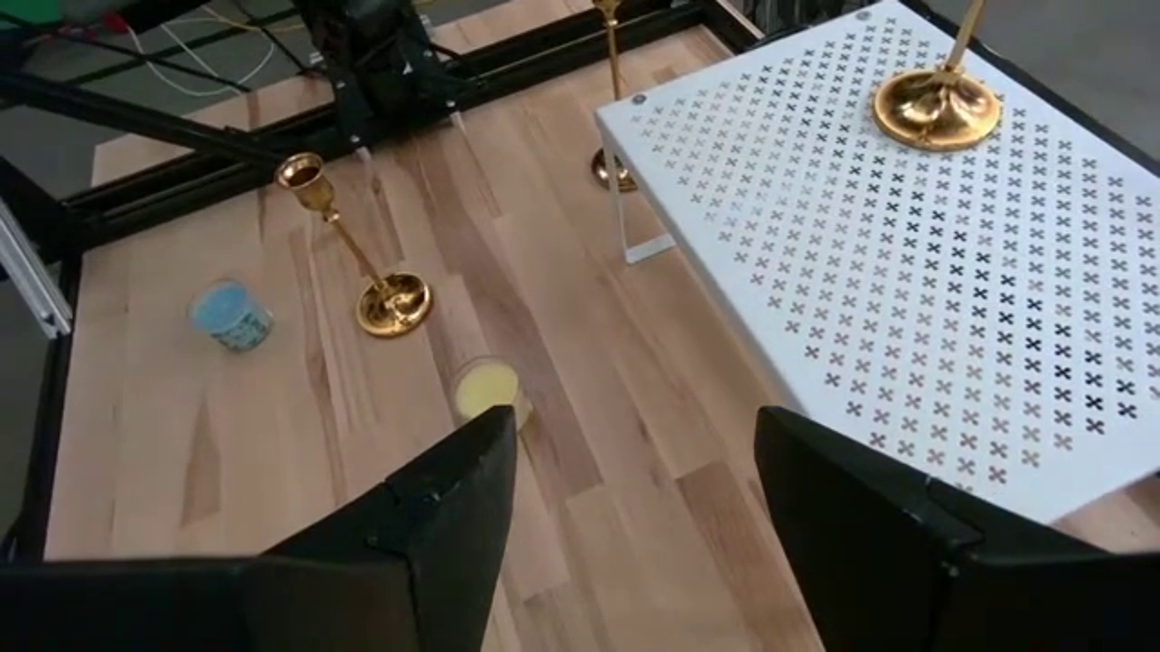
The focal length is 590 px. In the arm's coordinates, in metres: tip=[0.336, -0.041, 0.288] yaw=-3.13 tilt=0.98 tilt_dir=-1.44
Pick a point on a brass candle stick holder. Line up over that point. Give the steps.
Brass candle stick holder: pixel (392, 306)
Spot straight below the gripper: (688, 641)
Gap right in the image ≈ -0.228 m
Gap up in the image ≈ 0.258 m
Image right, in the arm's axes = (cos(yaw), sin(yaw)) = (cos(-3.13), sin(-3.13)) = (-1.000, -0.012)
Image up, in the arm's axes = (-sin(yaw), cos(yaw)) = (0.012, -1.000)
Move = gap right × image right + gap up × image up = -0.228 × (-1.000, -0.012) + 0.258 × (0.012, -1.000) = (0.231, -0.255) m
New position = tip + move = (0.336, -0.041) + (0.231, -0.255) = (0.567, -0.296) m
Distance to move = √(0.231² + (-0.255)²) = 0.344 m
Lined up to begin with (within 0.02 m)? 0.344 ≥ 0.02, so no
